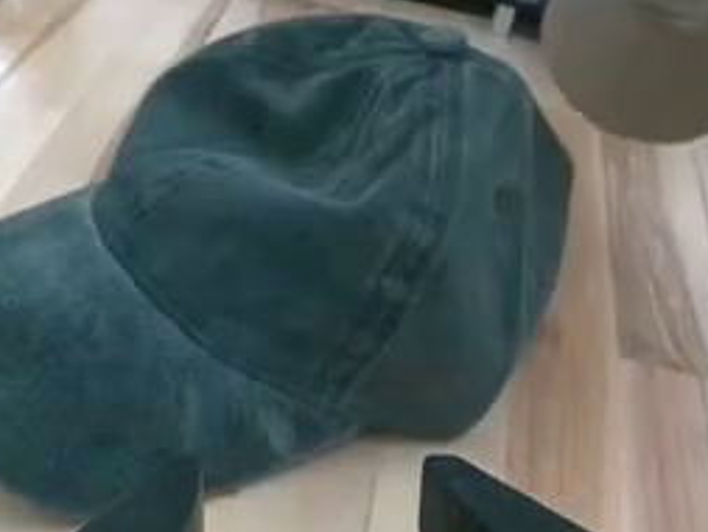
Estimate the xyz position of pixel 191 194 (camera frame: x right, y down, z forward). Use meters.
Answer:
(-0.050, -0.022, 0.275)

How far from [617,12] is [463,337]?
12.8 cm

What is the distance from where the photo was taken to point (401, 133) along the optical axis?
298 mm

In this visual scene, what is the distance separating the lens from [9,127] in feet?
1.364

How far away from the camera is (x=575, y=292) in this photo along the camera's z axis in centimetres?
40.5

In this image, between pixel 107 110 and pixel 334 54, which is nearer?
pixel 334 54

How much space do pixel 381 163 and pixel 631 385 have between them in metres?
0.148

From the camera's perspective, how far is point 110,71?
0.472m

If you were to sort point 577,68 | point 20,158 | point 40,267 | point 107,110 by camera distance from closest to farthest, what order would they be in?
point 40,267 → point 577,68 → point 20,158 → point 107,110

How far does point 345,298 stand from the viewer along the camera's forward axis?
0.962ft

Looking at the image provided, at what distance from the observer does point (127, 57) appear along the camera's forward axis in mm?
485

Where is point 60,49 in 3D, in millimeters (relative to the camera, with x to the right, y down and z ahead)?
(-158, -116, 479)

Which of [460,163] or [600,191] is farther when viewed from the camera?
[600,191]

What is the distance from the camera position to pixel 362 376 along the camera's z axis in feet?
1.002

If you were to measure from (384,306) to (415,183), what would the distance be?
1.68 inches

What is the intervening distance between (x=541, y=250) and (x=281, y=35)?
125 mm

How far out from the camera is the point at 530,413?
34.5 cm

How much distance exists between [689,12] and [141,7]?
0.321m

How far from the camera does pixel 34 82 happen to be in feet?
1.472

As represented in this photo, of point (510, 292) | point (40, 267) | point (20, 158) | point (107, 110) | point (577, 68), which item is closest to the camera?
point (40, 267)

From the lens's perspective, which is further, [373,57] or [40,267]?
[373,57]

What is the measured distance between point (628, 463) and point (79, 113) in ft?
0.954

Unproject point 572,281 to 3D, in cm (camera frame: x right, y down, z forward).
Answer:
(9.3, 0.7, 41.2)
